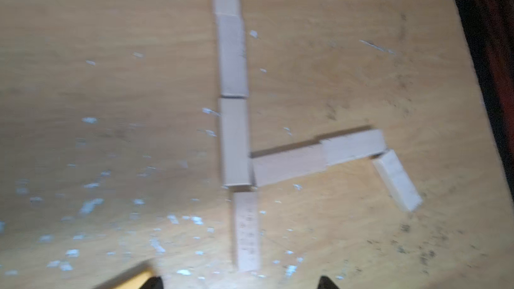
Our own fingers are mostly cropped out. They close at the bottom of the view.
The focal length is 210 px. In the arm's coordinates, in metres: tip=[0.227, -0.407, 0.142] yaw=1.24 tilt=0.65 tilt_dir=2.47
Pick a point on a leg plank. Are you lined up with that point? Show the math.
Leg plank: at (246, 234)
Spot straight below the gripper: (203, 237)
Error right in the picture ≈ 0.042 m
Error up in the picture ≈ 0.003 m
Picture right, in the arm's axes = (cos(yaw), sin(yaw)) = (cos(1.24), sin(1.24)) = (0.325, 0.946)
Picture up, in the arm's axes = (-sin(yaw), cos(yaw)) = (-0.946, 0.325)
Move = error right × picture right + error up × picture up = 0.042 × (0.325, 0.946) + 0.003 × (-0.946, 0.325) = (0.011, 0.041) m
New position = tip + move = (0.227, -0.407) + (0.011, 0.041) = (0.238, -0.366) m
Distance to move = √(0.011² + 0.041²) = 0.042 m
Lined up (within 0.02 m)? 0.042 ≥ 0.02, so no
